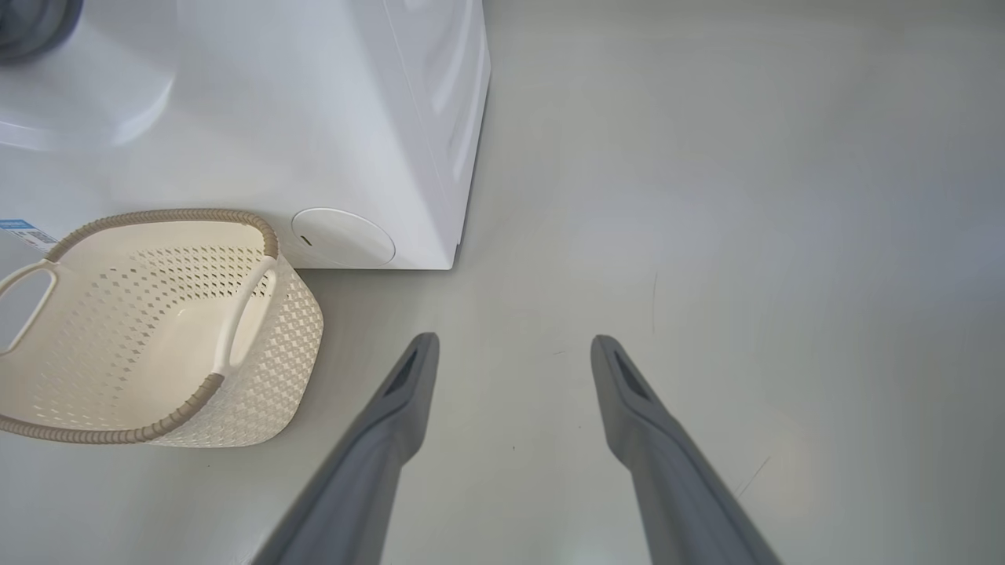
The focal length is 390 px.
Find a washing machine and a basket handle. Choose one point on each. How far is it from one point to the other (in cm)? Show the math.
Washing machine: at (287, 111), depth: about 28.1 cm
Basket handle: at (267, 265), depth: about 33.4 cm
Gap across the image: about 12.2 cm
Depth gap = 33.4 - 28.1 = 5.3 cm
Straight-line distance = sqrt(gap across the image^2 + depth gap^2) = sqrt(12.2^2 + 5.3^2) = 13.3 cm
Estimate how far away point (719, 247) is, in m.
0.444
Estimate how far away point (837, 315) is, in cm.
38.5
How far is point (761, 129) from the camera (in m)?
0.531
